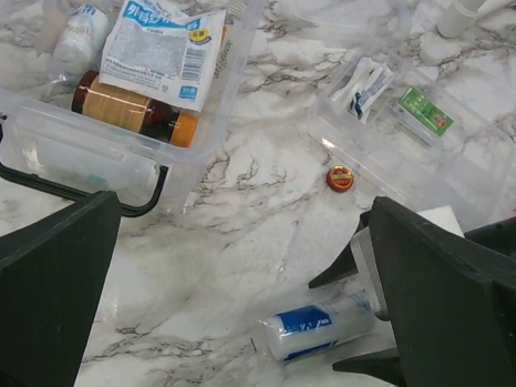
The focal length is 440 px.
Quick check: width of the small orange cap located at [340, 177]? (Unit: centimeters) Tell me briefly.
The small orange cap located at [340, 177] is roughly 2.7cm across.
Please check if the white printed packet's width goes beyond 7cm.
Yep
Next, the distance between the black handle located at [28, 180] and the brown bottle located at [109, 103]. (Unit: centimeters) Use a full sentence.
The segment joining the black handle located at [28, 180] and the brown bottle located at [109, 103] has a length of 9.7cm.
